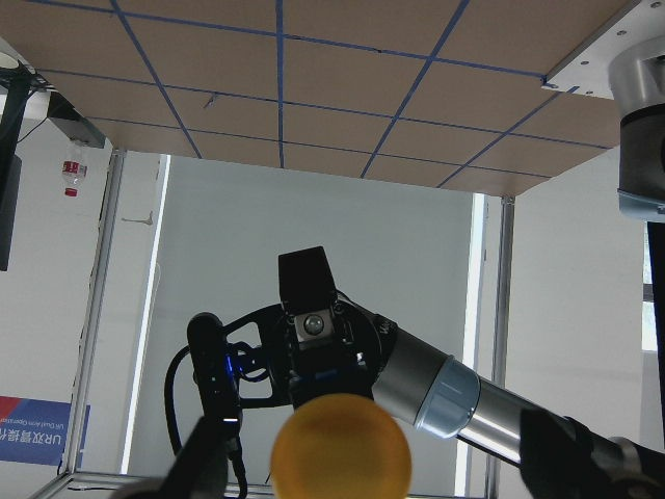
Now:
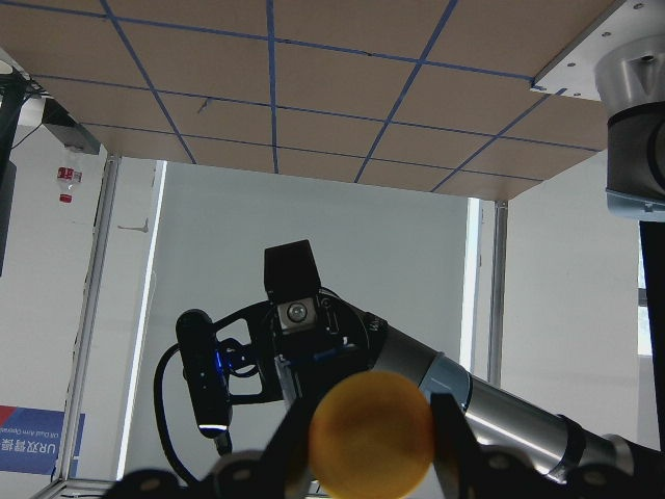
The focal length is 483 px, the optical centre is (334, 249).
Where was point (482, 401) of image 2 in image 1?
[490, 403]
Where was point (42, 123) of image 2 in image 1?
[47, 116]
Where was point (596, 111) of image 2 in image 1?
[608, 109]
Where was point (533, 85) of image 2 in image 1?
[545, 83]
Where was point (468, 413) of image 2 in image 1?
[475, 415]
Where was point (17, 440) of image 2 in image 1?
[23, 430]
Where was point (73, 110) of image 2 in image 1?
[78, 104]
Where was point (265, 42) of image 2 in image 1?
[273, 37]
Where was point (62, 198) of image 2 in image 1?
[68, 191]
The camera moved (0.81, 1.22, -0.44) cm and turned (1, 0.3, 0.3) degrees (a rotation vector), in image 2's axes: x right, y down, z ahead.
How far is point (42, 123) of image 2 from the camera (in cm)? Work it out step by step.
Same point in image 1: (47, 116)
Lens distortion: small
Corrected for the turn = (47, 116) rotated by (-1, -0.3, -0.3) degrees = (44, 126)
Shift in y = 126 - 123 = 3 px, too small to triangulate
Estimated depth ≈ 122.4 cm
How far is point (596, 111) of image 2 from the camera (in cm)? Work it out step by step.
Same point in image 1: (608, 109)
Lens distortion: small
Corrected for the turn = (608, 109) rotated by (-1, -0.3, -0.3) degrees = (603, 117)
Shift in x = 603 - 596 = 7 px, too small to triangulate
Estimated depth ≈ 88.8 cm
